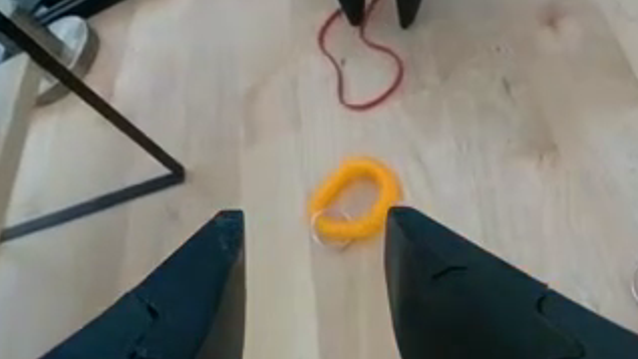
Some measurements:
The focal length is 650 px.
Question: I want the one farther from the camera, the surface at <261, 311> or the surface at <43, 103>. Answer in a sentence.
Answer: The surface at <43, 103> is the farther one.

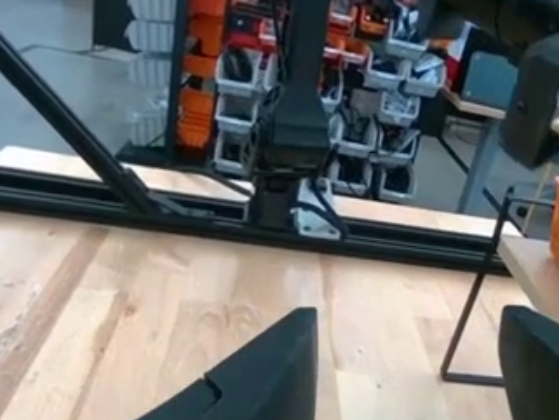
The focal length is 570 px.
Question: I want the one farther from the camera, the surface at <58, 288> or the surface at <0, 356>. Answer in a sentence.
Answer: The surface at <58, 288> is the farther one.

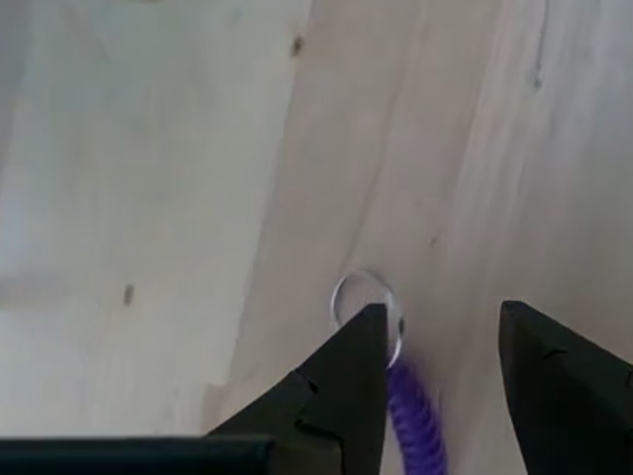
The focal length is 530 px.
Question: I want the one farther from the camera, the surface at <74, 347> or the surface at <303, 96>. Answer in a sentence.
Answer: The surface at <74, 347> is the farther one.

